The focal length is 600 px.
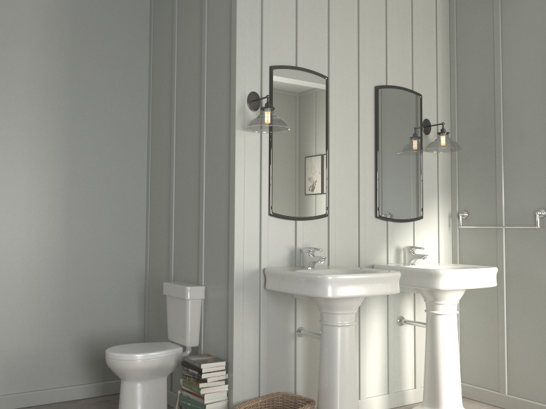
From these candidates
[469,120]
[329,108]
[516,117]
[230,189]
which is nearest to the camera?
[230,189]

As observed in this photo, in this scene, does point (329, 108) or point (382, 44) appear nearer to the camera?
point (329, 108)

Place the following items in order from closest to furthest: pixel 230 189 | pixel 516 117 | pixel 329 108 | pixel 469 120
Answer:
pixel 230 189 → pixel 329 108 → pixel 516 117 → pixel 469 120

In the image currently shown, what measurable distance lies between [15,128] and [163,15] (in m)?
1.24

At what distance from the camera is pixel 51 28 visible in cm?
378

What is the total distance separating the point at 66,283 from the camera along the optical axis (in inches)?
149

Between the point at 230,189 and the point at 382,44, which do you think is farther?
the point at 382,44

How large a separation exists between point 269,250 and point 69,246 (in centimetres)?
140

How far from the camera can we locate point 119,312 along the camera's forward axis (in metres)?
3.99

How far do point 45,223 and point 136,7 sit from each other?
1.63 metres

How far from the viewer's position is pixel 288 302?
11.0ft

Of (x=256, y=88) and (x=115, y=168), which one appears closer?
(x=256, y=88)

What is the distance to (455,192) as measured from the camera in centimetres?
416

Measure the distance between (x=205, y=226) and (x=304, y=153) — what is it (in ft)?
2.33

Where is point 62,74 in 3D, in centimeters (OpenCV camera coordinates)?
(-137, -85, 381)

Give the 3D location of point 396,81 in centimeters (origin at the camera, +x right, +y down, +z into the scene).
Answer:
(80, -80, 391)

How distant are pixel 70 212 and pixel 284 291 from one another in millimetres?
1618

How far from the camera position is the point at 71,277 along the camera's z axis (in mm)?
3811

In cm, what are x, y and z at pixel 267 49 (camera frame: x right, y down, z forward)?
(-3, -86, 331)

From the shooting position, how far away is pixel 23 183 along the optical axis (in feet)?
12.0

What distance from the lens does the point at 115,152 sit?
401cm

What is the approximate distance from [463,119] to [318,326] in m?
1.79

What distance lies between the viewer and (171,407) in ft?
12.1
